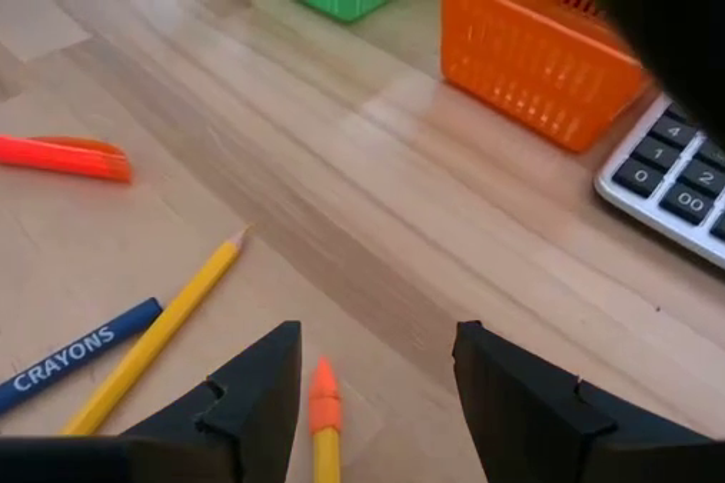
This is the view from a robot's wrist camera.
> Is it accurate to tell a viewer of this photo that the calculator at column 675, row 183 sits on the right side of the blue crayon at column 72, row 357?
Yes.
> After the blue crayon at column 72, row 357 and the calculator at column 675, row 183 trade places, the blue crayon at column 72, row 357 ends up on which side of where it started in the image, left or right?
Right.
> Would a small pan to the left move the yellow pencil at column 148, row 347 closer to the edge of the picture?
No.
